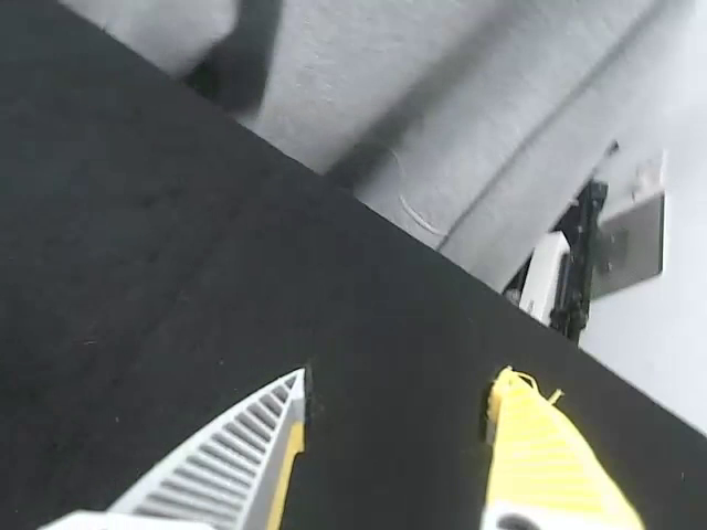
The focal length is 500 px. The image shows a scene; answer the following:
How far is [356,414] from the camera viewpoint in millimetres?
338

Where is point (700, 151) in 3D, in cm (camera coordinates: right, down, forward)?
(88.9, -27.0, 123.9)

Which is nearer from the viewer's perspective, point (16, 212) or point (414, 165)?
point (16, 212)

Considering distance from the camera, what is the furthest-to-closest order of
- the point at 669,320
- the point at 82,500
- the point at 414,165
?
the point at 669,320 > the point at 414,165 > the point at 82,500

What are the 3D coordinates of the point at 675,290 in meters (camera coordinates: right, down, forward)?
(0.703, 0.062, 1.057)

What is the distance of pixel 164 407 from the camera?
0.961ft

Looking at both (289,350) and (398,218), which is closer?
(289,350)

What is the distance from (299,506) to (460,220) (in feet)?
1.140

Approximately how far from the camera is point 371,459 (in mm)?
331

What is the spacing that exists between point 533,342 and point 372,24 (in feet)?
0.968

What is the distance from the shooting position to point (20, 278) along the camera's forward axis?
28.7 centimetres

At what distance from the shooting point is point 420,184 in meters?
0.526

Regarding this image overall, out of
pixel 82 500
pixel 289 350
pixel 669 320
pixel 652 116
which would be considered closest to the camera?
pixel 82 500

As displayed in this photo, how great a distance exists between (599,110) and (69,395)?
18.14 inches

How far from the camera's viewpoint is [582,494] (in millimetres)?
79

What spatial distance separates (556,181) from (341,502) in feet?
1.204

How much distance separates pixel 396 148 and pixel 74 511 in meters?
0.456

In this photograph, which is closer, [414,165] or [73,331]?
[73,331]

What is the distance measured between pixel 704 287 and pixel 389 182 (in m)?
0.802

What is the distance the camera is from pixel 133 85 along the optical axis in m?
0.359

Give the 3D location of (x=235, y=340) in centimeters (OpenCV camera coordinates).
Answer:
(-6.8, 5.1, 32.4)

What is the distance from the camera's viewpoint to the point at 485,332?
0.408 metres

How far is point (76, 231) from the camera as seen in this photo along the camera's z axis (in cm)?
30.8
